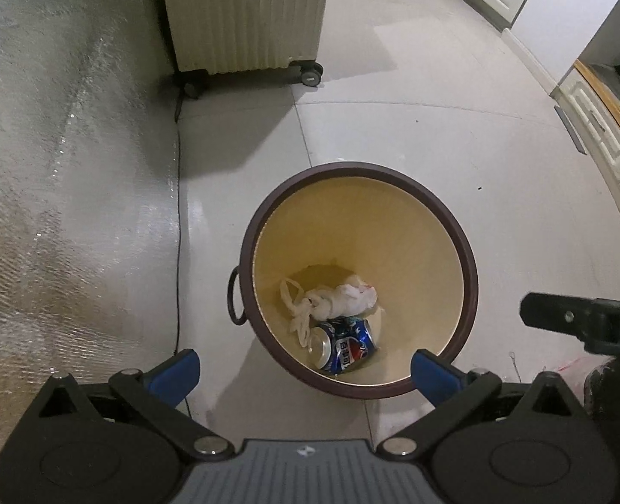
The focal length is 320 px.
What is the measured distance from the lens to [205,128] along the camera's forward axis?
2.202 feet

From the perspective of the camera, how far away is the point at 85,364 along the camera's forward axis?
0.617 ft

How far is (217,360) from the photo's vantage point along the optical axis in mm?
494

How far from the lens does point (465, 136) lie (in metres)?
0.77

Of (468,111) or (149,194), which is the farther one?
(468,111)

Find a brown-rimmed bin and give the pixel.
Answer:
(469, 273)

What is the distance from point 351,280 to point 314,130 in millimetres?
373

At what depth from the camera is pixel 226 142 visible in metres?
0.66

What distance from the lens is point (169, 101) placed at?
58.1cm

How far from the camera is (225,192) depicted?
0.61 meters

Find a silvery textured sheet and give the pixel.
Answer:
(49, 179)

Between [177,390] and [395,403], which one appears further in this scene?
[395,403]

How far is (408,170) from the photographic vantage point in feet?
2.26

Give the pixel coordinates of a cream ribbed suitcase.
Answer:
(245, 16)

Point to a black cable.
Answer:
(179, 230)

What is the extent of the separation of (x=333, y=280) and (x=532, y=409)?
1.539ft

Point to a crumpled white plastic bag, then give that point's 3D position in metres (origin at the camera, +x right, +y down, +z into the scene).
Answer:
[342,302], at (0.051, 0.079, 0.498)

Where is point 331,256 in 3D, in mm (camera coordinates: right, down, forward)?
(34, 8, 493)

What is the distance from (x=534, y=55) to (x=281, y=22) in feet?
4.12

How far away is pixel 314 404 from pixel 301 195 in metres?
0.34

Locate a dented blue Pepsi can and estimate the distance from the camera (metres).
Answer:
[344,346], 0.472 metres

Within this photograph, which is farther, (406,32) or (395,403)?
(406,32)

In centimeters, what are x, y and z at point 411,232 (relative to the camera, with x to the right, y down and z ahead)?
(12.7, -2.5, 38.5)
